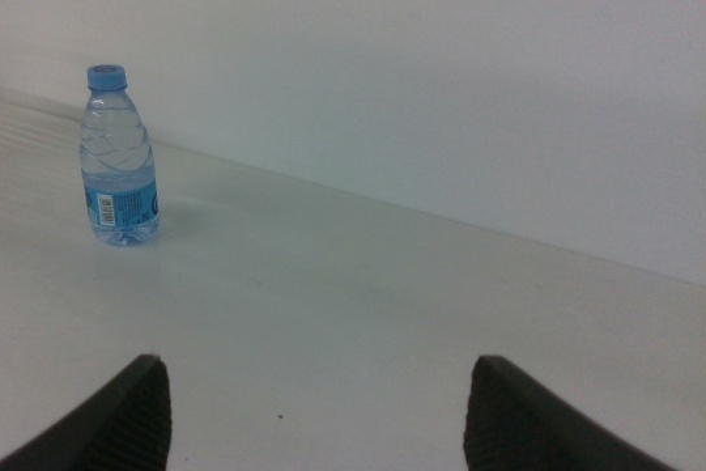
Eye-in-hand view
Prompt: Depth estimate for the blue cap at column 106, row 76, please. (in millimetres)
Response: Roughly 502 millimetres from the viewpoint.

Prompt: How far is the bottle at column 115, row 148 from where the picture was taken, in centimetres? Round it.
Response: 52 centimetres, roughly.

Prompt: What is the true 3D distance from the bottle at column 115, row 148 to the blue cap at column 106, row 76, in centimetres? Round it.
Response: That's roughly 6 centimetres.

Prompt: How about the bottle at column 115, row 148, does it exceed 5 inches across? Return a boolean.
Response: false

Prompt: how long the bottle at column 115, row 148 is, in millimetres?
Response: 166 millimetres end to end.

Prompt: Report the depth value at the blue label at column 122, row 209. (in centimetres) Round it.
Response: The blue label at column 122, row 209 sits about 55 centimetres away.

